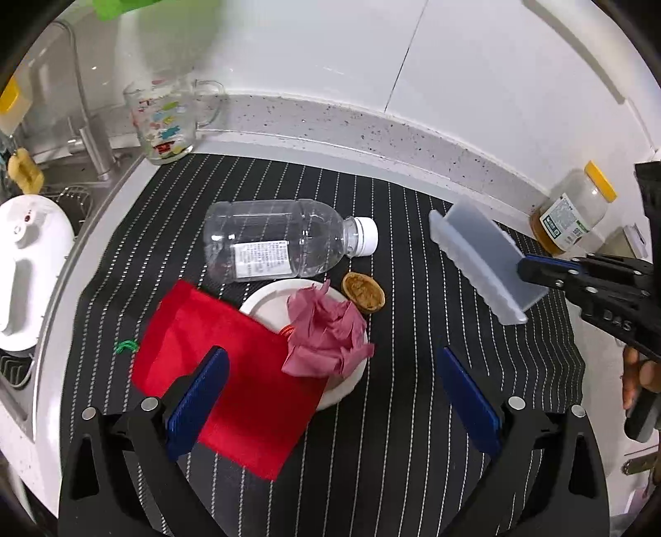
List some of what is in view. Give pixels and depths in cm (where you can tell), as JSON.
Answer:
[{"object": "printed glass mug", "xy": [169, 123]}, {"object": "yellow cap", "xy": [601, 181]}, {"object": "white dish", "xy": [269, 301], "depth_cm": 17.5}, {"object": "walnut shell", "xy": [364, 286], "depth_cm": 19.9}, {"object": "empty clear bottle", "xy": [281, 239]}, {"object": "white lid", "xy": [20, 264]}]

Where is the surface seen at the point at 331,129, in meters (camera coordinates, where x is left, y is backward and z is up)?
(0.002, -0.283, 0.189)

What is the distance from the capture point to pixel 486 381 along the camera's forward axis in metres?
0.077

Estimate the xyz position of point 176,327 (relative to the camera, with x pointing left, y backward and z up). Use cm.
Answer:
(10.2, -14.1, -3.2)

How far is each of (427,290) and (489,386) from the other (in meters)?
0.157

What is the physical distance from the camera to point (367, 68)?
0.212 meters

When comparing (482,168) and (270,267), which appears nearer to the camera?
(270,267)

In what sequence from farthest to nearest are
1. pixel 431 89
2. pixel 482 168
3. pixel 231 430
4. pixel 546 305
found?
pixel 482 168 > pixel 546 305 > pixel 431 89 > pixel 231 430

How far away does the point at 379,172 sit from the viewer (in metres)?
0.293

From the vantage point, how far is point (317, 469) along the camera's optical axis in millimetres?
139

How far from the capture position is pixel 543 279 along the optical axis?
5.31 inches

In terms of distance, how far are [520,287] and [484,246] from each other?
1.73 inches

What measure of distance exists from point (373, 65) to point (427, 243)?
213 mm

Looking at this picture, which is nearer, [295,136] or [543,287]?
[543,287]

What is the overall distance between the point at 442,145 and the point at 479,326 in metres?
0.231

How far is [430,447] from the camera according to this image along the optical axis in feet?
0.518

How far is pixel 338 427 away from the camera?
0.157 m

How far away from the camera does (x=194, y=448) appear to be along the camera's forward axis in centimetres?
12.7
